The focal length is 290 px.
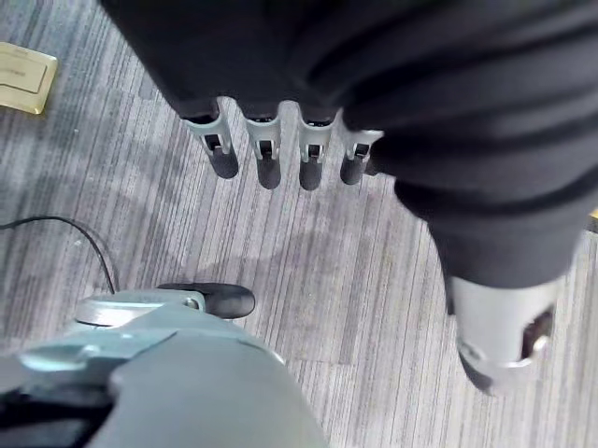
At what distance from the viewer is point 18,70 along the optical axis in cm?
52.9

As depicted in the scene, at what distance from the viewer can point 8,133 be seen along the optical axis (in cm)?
52.0

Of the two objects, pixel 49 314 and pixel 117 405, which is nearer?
pixel 117 405

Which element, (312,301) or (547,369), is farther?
(547,369)

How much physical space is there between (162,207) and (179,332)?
50.2 cm

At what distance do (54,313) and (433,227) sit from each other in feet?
2.247

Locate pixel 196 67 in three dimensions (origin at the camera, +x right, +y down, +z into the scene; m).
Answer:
(-0.029, -0.046, 0.078)

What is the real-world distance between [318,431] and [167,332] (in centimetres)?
9.3

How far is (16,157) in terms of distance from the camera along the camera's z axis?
1.715 ft

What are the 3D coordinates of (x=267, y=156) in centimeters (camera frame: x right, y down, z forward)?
(-2.2, -5.0, 17.3)

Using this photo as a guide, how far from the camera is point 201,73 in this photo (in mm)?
80

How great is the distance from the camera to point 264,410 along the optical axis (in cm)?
11.0

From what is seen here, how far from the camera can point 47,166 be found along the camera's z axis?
534mm

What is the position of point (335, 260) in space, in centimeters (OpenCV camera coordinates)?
(6.7, 4.4, 63.4)

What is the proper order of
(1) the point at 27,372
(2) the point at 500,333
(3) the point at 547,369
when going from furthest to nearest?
(3) the point at 547,369, (1) the point at 27,372, (2) the point at 500,333

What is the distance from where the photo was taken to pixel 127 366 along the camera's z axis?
111mm

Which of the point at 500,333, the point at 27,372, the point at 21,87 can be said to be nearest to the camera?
the point at 500,333

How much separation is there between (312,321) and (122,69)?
0.632 m

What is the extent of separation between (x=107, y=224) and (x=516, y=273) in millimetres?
654

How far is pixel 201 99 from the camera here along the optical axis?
10.5 cm

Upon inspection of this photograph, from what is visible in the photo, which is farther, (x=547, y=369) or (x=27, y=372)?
(x=547, y=369)

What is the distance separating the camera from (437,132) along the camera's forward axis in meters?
0.054

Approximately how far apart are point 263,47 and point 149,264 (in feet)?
1.952
